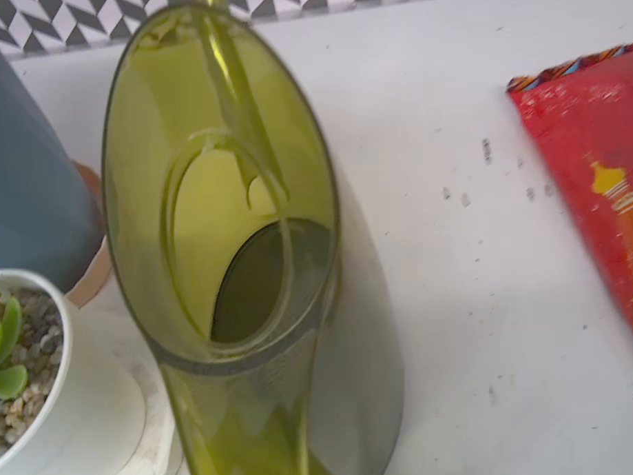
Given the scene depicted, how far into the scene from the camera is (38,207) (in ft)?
0.817

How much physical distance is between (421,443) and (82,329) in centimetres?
17.2

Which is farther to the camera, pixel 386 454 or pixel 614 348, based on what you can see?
pixel 614 348

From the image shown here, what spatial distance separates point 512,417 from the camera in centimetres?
23.4

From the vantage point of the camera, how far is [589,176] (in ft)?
0.890

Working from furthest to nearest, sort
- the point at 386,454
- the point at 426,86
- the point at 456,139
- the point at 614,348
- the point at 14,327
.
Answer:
the point at 426,86
the point at 456,139
the point at 614,348
the point at 386,454
the point at 14,327

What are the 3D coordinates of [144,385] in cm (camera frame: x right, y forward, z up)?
(-9.8, 25.4, -8.0)

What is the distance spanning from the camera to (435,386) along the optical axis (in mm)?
247

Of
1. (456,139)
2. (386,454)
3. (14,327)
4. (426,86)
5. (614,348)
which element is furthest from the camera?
(426,86)

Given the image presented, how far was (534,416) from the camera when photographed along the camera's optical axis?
0.233 m

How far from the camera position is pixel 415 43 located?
391mm

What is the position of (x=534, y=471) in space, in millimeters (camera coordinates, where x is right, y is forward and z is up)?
(106, 220, -107)

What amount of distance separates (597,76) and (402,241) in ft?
0.479

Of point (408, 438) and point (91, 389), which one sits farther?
point (408, 438)

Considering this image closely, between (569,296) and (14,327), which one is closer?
(14,327)

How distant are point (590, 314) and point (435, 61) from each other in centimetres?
21.2

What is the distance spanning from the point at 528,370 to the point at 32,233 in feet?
0.914

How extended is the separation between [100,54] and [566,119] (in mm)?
397

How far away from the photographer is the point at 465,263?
284mm

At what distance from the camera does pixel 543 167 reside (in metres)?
0.313

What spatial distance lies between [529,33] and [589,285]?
0.204 m

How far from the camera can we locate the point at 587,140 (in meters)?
0.278

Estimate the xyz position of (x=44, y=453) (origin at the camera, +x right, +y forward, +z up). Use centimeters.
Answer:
(-10.7, 17.0, -8.0)
